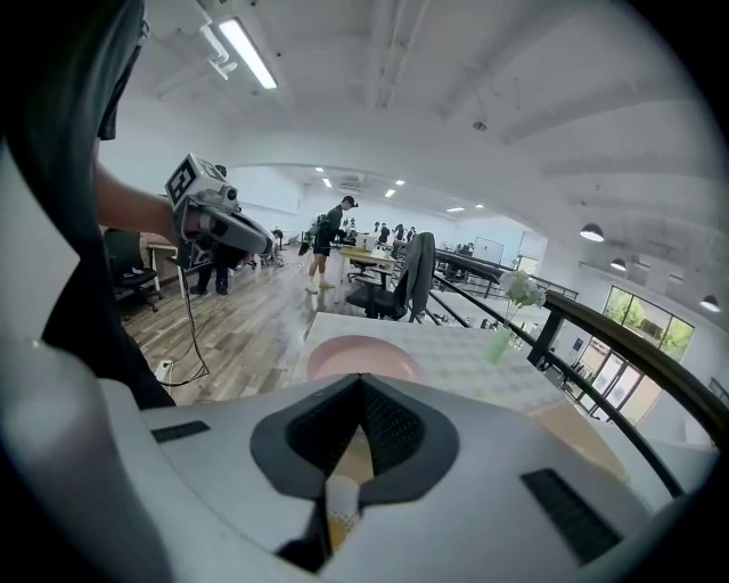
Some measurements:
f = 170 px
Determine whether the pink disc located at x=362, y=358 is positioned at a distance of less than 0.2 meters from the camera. Nope
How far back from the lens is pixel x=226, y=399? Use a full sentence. Pixel x=226, y=399 appears at a camera distance of 0.85 meters.
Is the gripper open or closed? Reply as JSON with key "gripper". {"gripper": "closed"}
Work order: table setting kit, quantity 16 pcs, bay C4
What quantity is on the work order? The work order lists a quantity of 16 pcs.
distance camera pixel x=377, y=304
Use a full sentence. Seen from the camera, pixel x=377, y=304 lies at a depth of 1.57 meters.
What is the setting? A bright open-plan office or workshop
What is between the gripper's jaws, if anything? Apparently something white and yellowish-tan, partly hidden
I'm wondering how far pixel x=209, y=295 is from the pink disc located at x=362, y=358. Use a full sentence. As the crow flies, the pink disc located at x=362, y=358 to pixel x=209, y=295 is 2.80 meters.
